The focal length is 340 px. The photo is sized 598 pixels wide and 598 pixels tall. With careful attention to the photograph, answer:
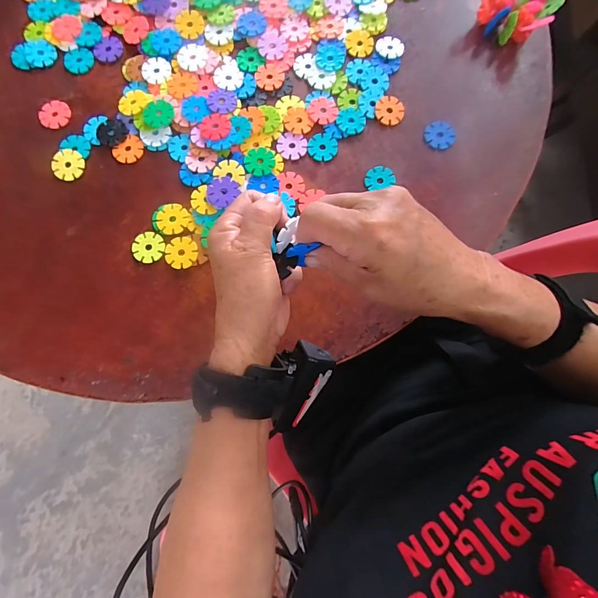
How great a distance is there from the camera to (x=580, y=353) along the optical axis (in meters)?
0.217

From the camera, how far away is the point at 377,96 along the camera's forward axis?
36.8 centimetres

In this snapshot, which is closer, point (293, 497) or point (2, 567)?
point (293, 497)

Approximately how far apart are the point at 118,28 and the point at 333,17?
0.240 metres

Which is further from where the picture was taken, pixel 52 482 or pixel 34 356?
pixel 52 482

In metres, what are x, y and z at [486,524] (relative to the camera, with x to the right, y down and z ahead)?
(0.098, 0.118, 0.178)

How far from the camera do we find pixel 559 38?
787 mm

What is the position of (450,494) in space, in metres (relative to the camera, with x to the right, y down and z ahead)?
(0.094, 0.121, 0.211)

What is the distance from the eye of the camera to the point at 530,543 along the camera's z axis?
0.162 m

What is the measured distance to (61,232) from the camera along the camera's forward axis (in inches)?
13.48

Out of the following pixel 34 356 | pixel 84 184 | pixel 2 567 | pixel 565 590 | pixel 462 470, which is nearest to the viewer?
pixel 565 590

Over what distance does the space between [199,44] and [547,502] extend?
492 millimetres

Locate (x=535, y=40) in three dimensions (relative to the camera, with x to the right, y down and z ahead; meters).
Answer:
(0.268, -0.293, 0.388)

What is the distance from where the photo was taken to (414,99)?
37.1 cm

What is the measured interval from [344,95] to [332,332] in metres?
0.257

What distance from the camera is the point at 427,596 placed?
17.0 centimetres

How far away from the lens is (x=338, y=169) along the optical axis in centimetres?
35.9

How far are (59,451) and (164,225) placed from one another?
762 mm

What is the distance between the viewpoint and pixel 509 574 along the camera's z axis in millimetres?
158

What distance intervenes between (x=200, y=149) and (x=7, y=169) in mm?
202

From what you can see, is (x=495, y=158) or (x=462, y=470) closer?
(x=462, y=470)

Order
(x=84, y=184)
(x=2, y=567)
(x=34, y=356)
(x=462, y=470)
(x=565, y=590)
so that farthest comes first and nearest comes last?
(x=2, y=567)
(x=84, y=184)
(x=34, y=356)
(x=462, y=470)
(x=565, y=590)

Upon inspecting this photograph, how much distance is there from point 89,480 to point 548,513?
0.926m
